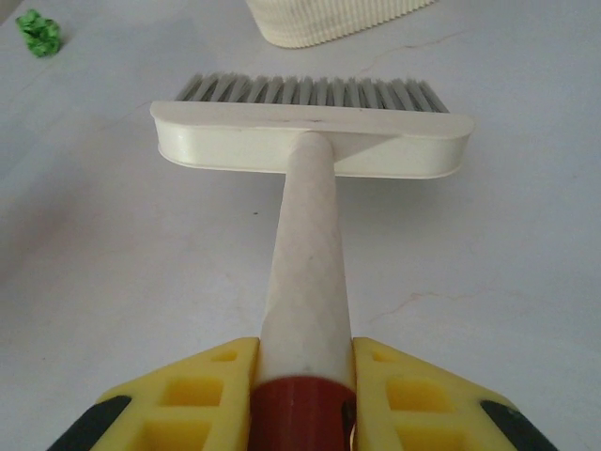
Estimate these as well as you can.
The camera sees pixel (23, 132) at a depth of 413 millimetres.
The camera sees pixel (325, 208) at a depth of 123 millimetres.
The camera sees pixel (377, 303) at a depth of 211 millimetres.
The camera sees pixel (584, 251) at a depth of 193 millimetres.
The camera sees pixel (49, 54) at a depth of 486 millimetres.
